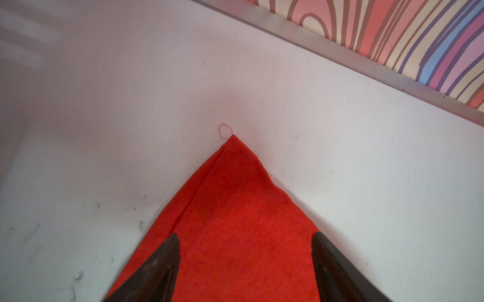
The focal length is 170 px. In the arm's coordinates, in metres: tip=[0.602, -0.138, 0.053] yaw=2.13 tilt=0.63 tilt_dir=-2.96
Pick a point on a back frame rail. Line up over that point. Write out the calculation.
Back frame rail: pixel (340, 49)
Where the gripper would land: (229, 226)
Gap right in the picture ≈ 0.127 m
Gap up in the picture ≈ 0.163 m
Picture right, in the arm's axes = (cos(yaw), sin(yaw)) = (cos(2.13), sin(2.13)) = (-0.531, 0.848)
Picture up, in the arm's axes = (-sin(yaw), cos(yaw)) = (-0.848, -0.531)
Move = gap right * picture right + gap up * picture up = 0.127 * (-0.531, 0.848) + 0.163 * (-0.848, -0.531) = (-0.206, 0.021) m
Target = tip + move = (0.602, -0.138) + (-0.206, 0.021) = (0.396, -0.117) m
Length of the move = sqrt((-0.206)^2 + 0.021^2) = 0.207 m
Lined up already (within 0.02 m)? 0.207 >= 0.02, so no
